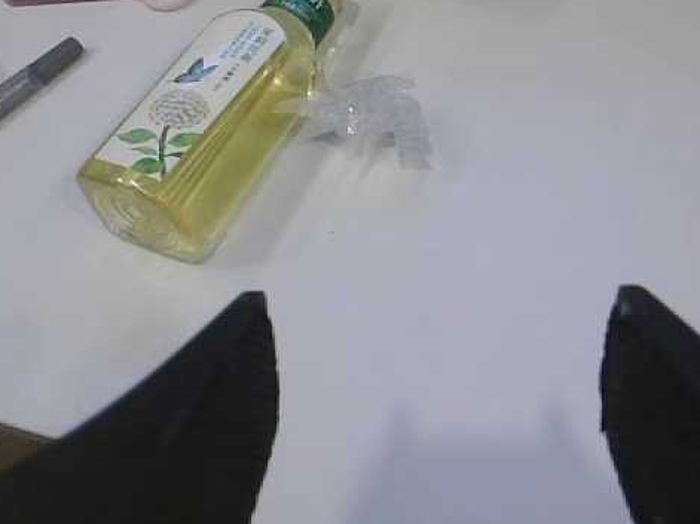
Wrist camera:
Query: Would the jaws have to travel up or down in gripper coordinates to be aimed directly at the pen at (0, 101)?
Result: down
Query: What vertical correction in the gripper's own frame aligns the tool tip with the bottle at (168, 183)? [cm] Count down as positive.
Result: 8
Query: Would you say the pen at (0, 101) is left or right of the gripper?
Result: left
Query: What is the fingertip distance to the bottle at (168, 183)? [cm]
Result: 25
